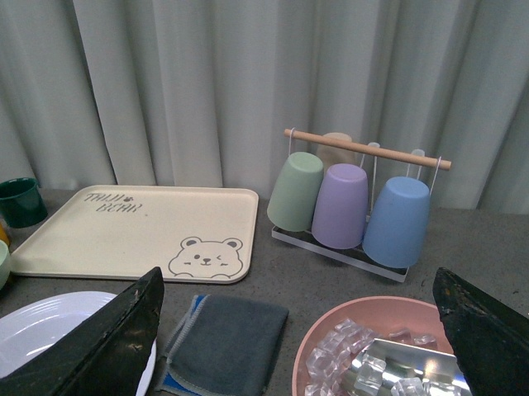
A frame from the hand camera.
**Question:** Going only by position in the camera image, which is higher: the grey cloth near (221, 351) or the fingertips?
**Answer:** The fingertips.

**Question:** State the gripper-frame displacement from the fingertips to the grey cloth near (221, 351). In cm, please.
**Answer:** Left: 5.8 centimeters; down: 26.3 centimeters; forward: 16.1 centimeters.

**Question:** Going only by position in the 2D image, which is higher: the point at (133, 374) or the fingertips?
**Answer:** The fingertips.

